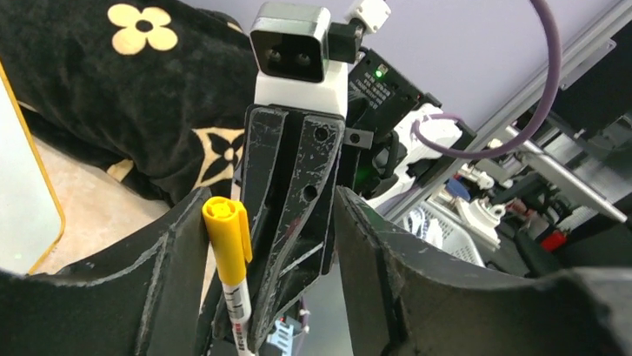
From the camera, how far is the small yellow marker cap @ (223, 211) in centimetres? 13cm
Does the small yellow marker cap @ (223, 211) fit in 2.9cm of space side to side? yes
